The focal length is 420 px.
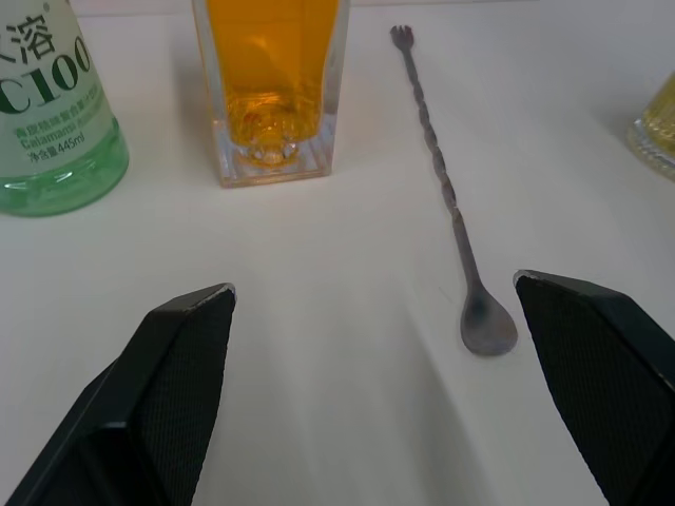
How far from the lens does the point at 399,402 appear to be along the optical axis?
0.139m

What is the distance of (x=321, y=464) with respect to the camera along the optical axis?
12.5cm

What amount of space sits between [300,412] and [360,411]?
0.064 feet

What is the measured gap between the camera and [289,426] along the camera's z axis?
13.1 cm

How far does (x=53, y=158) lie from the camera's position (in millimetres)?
154

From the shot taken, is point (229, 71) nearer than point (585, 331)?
No

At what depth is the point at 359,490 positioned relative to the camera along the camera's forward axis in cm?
12.2

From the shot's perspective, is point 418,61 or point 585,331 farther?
point 418,61

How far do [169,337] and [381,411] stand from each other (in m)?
0.088

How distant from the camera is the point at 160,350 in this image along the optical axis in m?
0.067

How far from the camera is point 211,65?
0.514 feet

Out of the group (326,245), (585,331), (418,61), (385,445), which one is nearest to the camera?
(585,331)

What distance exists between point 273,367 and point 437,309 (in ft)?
0.215

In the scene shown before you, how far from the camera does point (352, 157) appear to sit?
21.4 centimetres

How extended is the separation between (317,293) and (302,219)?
39mm

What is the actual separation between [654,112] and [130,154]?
279mm

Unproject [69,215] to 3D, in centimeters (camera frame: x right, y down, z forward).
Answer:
(-11.3, -1.4, 17.6)

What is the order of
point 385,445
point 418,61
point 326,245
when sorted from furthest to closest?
point 418,61 > point 326,245 > point 385,445

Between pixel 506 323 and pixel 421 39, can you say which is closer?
pixel 506 323

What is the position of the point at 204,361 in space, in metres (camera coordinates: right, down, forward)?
(-0.025, 0.021, 0.080)

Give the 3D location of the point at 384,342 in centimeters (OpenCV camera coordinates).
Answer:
(1.7, 3.3, 15.2)

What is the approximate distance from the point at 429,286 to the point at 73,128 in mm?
146

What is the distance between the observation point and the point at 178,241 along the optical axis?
17.3 cm
